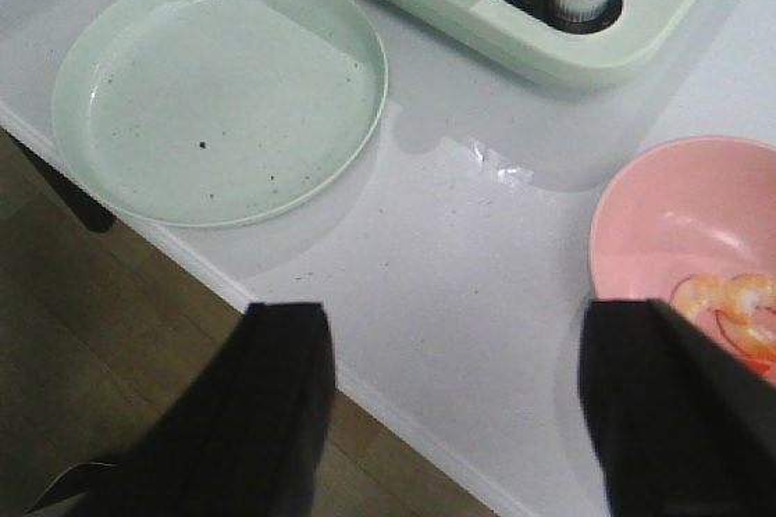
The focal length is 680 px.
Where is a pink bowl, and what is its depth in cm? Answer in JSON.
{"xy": [728, 207], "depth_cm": 34.9}
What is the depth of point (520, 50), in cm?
36.4
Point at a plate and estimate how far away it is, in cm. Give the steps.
Position in the image: (220, 93)
Endpoints: (53, 94), (384, 94)
Apparent size = 384 - 53 = 331 px
Actual size ≈ 18.2 cm
Depth = focal length × actual size / apparent size = 680 × 18.2 / 331 = 37.4 cm
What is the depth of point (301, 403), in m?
0.09
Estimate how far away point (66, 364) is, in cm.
109.4
